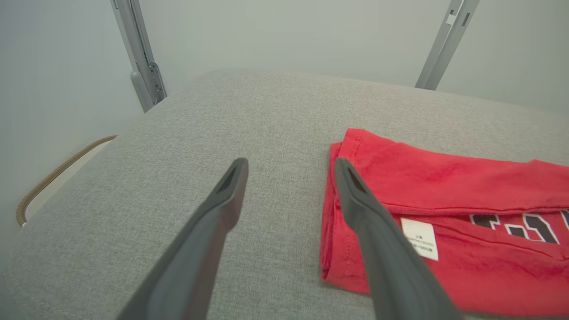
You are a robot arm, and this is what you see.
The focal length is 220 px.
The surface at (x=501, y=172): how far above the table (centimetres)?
1.8 centimeters.

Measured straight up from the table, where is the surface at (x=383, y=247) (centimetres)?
10.8 centimeters.

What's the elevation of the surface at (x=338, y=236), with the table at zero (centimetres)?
1.9 centimeters.

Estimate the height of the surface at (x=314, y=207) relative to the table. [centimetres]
0.0 centimeters.

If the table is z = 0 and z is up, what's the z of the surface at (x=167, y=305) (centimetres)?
10.9 centimeters.

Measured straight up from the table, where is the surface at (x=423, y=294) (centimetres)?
11.2 centimeters.

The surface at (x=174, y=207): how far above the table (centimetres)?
0.0 centimeters.

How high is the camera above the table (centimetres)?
17.2 centimeters.

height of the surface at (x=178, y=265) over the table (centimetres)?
10.9 centimeters.

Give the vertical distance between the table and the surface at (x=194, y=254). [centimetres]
10.8 centimeters.

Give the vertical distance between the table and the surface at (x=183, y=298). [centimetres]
10.7 centimeters.

